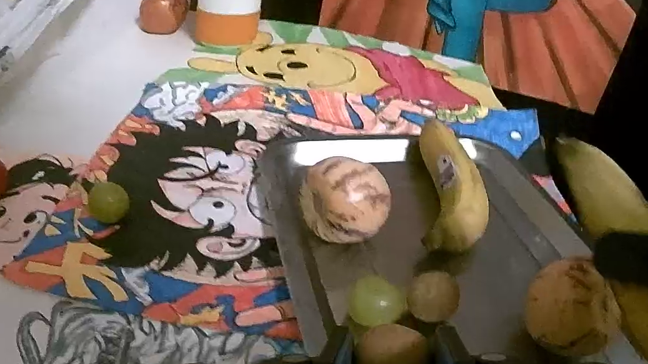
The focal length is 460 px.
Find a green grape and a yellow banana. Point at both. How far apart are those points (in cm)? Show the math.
Green grape: pixel (376, 302), depth ~ 22.4 cm
Yellow banana: pixel (463, 218), depth ~ 27.9 cm
Gap in the image plane ~ 6.6 cm
Depth gap = 27.9 - 22.4 = 5.5 cm
Total distance = sqrt(gap in the image plane**2 + depth gap**2) = sqrt(6.6**2 + 5.5**2) = 8.6 cm
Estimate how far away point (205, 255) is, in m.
0.245
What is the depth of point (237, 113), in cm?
37.6
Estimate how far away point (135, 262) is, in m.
0.225
